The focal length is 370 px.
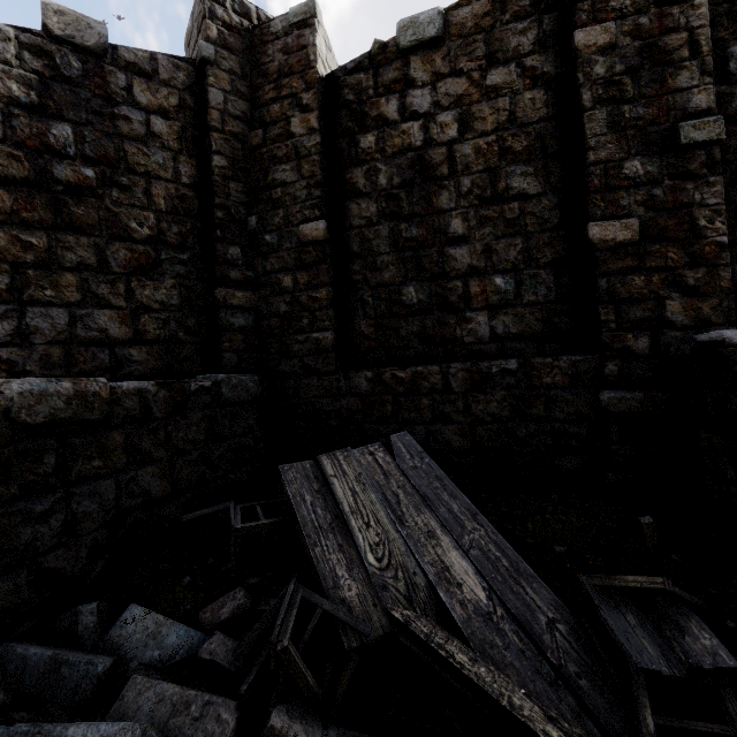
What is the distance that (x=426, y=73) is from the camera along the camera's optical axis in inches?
210

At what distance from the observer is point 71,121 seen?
4738 millimetres

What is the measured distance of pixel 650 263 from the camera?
4.23 m

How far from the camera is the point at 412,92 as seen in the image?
5375 millimetres

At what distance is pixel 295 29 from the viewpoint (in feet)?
18.6

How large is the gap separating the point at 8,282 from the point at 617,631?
6.58 m

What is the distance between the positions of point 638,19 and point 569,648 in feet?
20.9

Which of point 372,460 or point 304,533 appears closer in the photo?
point 304,533

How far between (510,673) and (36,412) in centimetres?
365

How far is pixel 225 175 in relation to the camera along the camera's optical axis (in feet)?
18.4

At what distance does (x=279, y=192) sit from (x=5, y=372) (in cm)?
422

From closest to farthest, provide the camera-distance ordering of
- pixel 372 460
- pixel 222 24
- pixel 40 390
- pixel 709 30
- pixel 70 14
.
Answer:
pixel 40 390
pixel 372 460
pixel 709 30
pixel 70 14
pixel 222 24

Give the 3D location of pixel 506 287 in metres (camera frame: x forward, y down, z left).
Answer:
(5.02, -1.11, -1.87)

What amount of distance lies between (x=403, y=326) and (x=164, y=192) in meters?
3.99

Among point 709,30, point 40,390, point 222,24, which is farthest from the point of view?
point 222,24

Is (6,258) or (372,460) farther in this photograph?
(6,258)

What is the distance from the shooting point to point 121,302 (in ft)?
16.4

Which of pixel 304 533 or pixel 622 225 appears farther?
pixel 622 225

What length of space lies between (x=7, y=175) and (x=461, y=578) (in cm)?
647

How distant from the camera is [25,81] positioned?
4480 millimetres

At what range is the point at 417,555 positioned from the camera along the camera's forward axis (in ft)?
9.36

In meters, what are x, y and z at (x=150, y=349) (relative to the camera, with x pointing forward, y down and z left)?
(5.20, -0.27, 3.08)

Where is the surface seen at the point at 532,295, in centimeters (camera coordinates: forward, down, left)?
(492, -98, -219)
